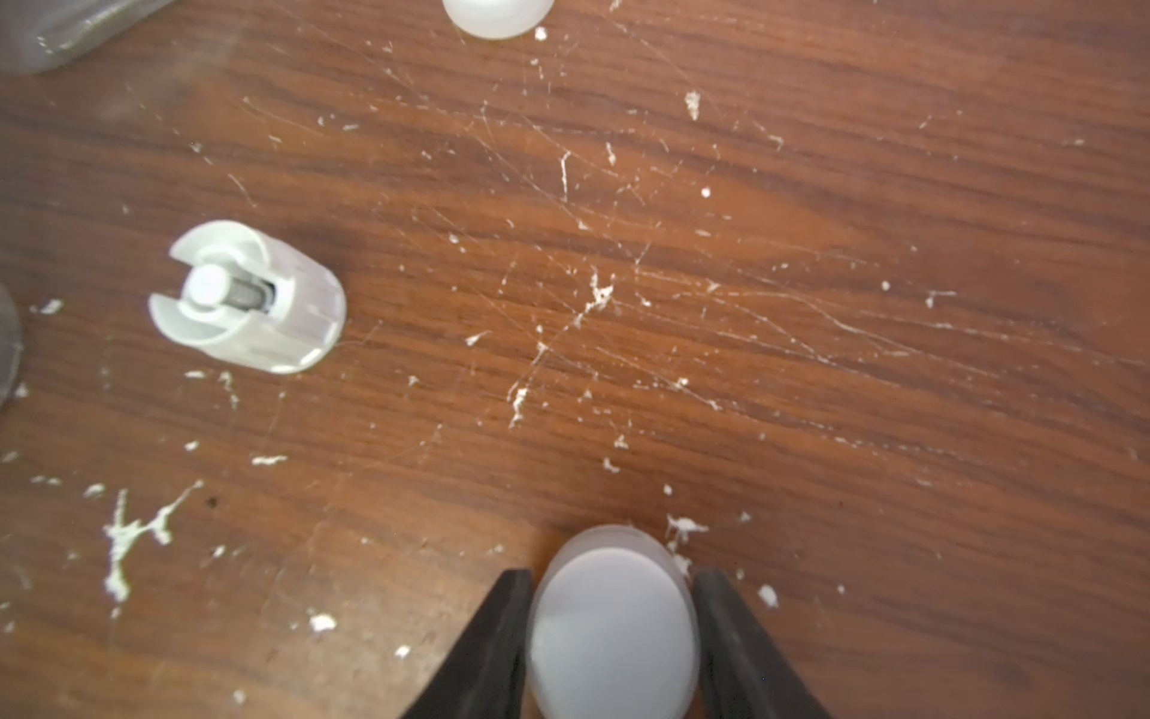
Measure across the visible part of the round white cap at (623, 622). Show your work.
Actual size ≈ 3.3 cm
Edge pixels: (530, 622), (696, 622)
Size in the image = 696 − 530 = 166 px
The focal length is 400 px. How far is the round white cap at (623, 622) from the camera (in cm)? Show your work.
Depth = focal length × actual size ÷ size in the image = 400 × 3.3 ÷ 166 = 8.0 cm
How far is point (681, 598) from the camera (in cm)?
8.1
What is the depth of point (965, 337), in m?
0.119
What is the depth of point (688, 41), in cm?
14.6
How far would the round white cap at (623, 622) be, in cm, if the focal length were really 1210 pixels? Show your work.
Depth = focal length × actual size ÷ size in the image = 1210 × 3.3 ÷ 166 = 24.1 cm
